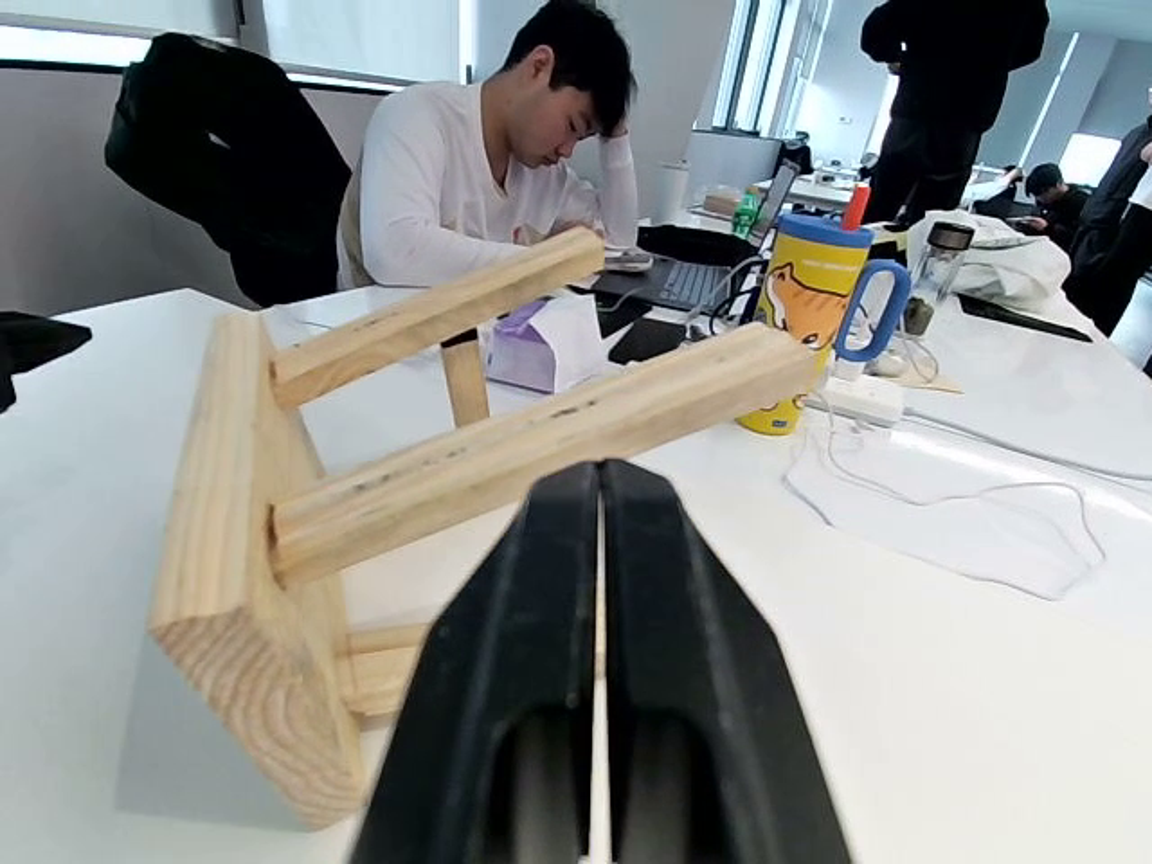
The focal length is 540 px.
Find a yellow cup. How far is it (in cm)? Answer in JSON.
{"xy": [818, 278], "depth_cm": 48.2}
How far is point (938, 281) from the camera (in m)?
0.915
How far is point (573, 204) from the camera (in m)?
1.180
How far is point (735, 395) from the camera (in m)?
0.175
